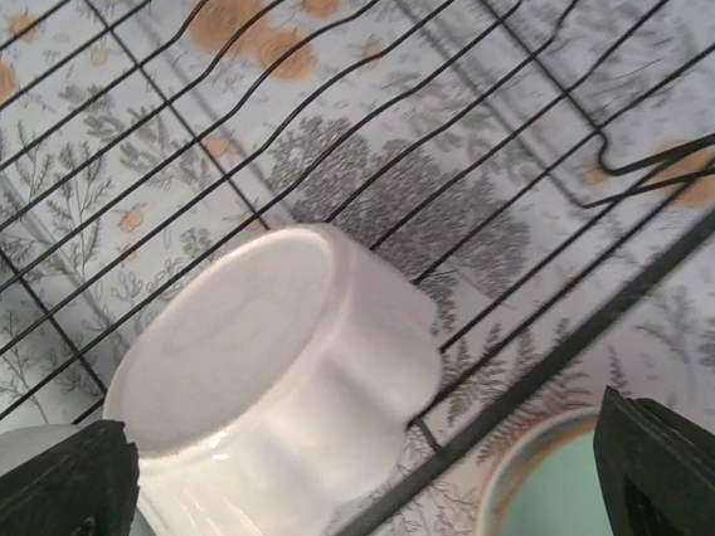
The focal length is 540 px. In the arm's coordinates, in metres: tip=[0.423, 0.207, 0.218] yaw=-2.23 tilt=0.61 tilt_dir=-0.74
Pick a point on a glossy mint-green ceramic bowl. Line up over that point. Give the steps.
Glossy mint-green ceramic bowl: at (541, 516)
Spot straight below the gripper: (354, 406)
Error right in the picture ≈ 0.090 m
Error up in the picture ≈ -0.061 m
Picture right, in the arm's axes = (cos(yaw), sin(yaw)) = (cos(-2.23), sin(-2.23)) = (-0.612, -0.790)
Picture up, in the arm's axes = (-sin(yaw), cos(yaw)) = (0.790, -0.612)
Move = error right × picture right + error up × picture up = 0.090 × (-0.612, -0.790) + (-0.061) × (0.790, -0.612) = (-0.103, -0.034) m
Target = tip + move = (0.423, 0.207) + (-0.103, -0.034) = (0.320, 0.173) m
Distance to move = √((-0.103)² + (-0.034)²) = 0.108 m
Already lined up (within 0.02 m)? 0.108 ≥ 0.02, so no
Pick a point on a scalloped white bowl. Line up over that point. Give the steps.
Scalloped white bowl: at (278, 374)
Spot straight below the gripper: (354, 406)
Error right in the picture ≈ -0.023 m
Error up in the picture ≈ 0.010 m
Picture right, in the arm's axes = (cos(yaw), sin(yaw)) = (cos(-2.23), sin(-2.23)) = (-0.612, -0.790)
Picture up, in the arm's axes = (-sin(yaw), cos(yaw)) = (0.790, -0.612)
Move = error right × picture right + error up × picture up = -0.023 × (-0.612, -0.790) + 0.010 × (0.790, -0.612) = (0.022, 0.012) m
Target = tip + move = (0.423, 0.207) + (0.022, 0.012) = (0.445, 0.219) m
Distance to move = √(0.022² + 0.012²) = 0.025 m
Already lined up (within 0.02 m)? 0.025 ≥ 0.02, so no
